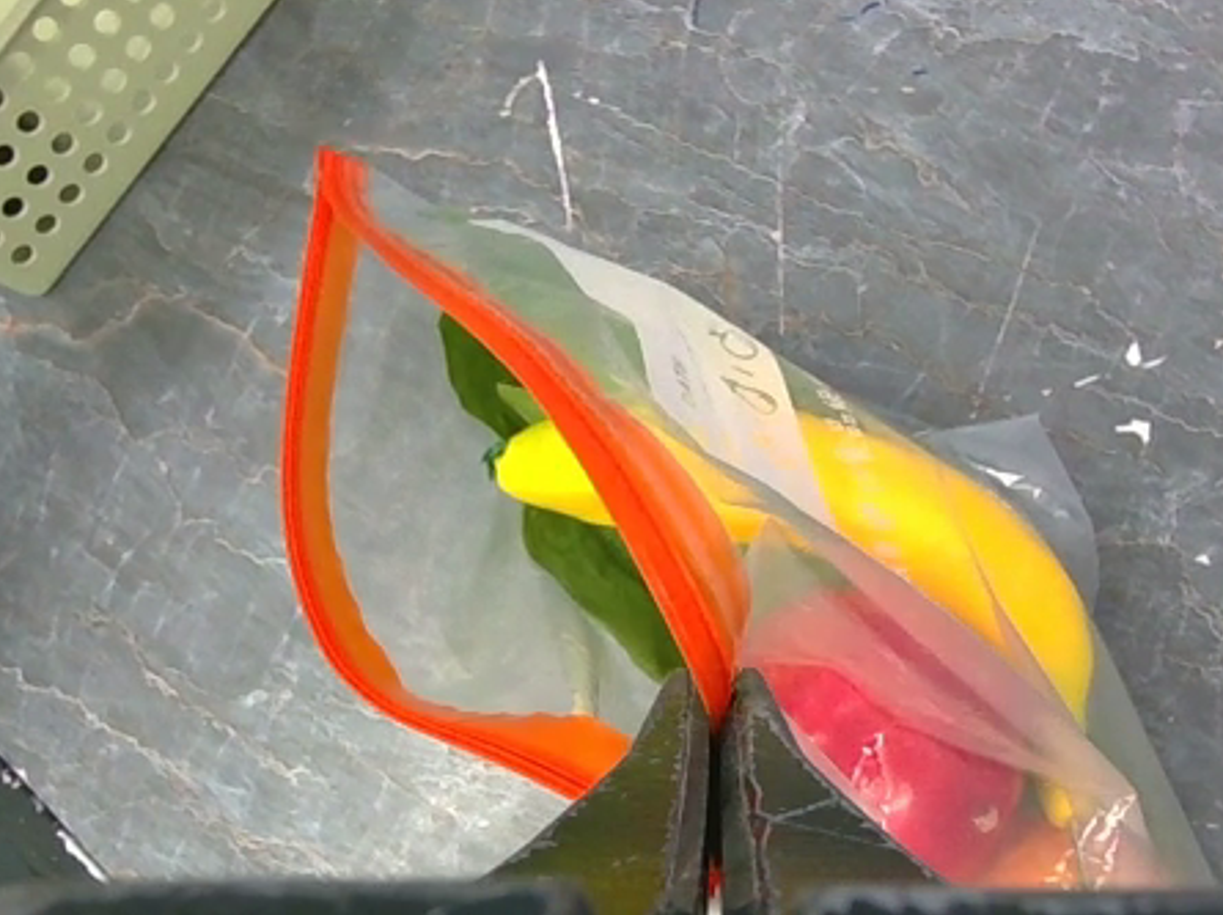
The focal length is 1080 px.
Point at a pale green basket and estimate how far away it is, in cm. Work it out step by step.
Pixel: (61, 111)
Edge pixels: (23, 4), (174, 124)
Size in the image = √((174 − 23)² + (124 − 4)²) = 193 px
Real size ≈ 6.6 cm
Depth = focal length × real size ÷ size in the image = 1080 × 6.6 ÷ 193 = 36.9 cm
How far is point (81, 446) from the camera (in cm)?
41.3
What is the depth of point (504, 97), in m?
0.401
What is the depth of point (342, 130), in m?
0.411
